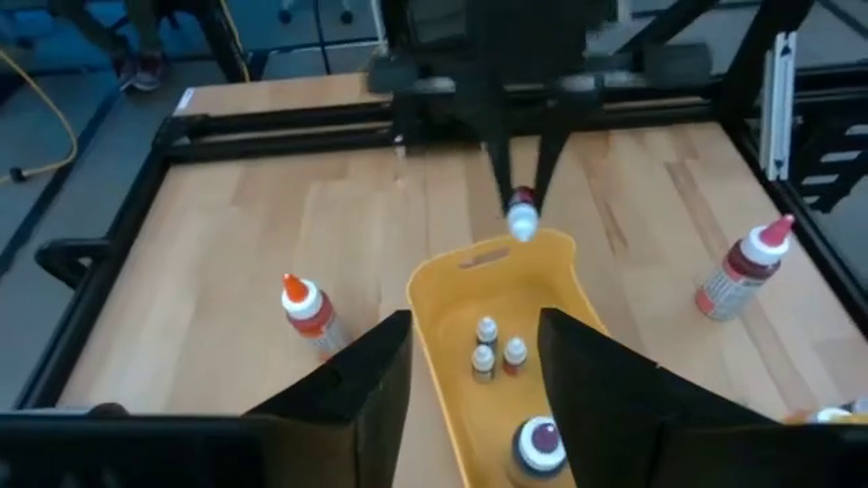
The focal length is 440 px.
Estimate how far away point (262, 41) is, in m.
2.630
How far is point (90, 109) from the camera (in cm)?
225.8
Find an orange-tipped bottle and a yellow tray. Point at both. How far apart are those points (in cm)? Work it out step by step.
Orange-tipped bottle: pixel (312, 317), depth ≈ 33.1 cm
Yellow tray: pixel (502, 278), depth ≈ 40.1 cm
Gap in the image plane ≈ 15.5 cm
Depth gap = 40.1 - 33.1 = 7.0 cm
Straight-line distance = √(gap in the image plane² + depth gap²) = √(15.5² + 7.0²) = 17.0 cm
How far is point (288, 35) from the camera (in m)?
2.649
